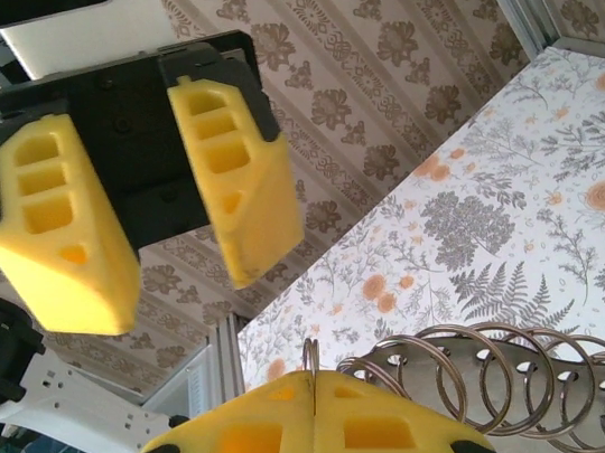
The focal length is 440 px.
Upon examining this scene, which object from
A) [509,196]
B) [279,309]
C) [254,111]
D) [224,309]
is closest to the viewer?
[254,111]

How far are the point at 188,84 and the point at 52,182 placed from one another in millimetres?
47

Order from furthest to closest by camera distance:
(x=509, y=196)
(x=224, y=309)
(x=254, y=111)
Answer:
(x=224, y=309) → (x=509, y=196) → (x=254, y=111)

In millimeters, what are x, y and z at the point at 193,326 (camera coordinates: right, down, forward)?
(-215, 196, 863)

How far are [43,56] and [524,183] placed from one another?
545mm

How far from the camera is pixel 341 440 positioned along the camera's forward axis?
65mm

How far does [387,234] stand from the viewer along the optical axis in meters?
0.68

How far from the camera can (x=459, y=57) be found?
0.70 meters

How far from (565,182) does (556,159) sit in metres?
0.04

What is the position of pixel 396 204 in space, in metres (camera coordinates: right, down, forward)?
(0.150, -0.036, 0.701)

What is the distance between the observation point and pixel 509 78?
74.4 centimetres

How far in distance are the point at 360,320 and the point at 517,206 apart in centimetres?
25.4

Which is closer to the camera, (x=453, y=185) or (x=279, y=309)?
(x=453, y=185)

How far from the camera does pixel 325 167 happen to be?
75.2cm

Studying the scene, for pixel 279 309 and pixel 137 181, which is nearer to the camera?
pixel 137 181

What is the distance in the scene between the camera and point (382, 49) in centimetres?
67.2

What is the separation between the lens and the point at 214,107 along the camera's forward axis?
0.428 feet

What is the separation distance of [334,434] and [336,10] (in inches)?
26.09

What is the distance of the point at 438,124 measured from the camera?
75.9cm

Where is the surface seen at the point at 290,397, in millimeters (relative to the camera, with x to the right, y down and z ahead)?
(-2, 31, 79)

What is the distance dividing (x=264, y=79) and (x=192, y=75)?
555mm

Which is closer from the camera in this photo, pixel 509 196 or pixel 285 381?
pixel 285 381

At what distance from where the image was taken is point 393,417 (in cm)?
7.0
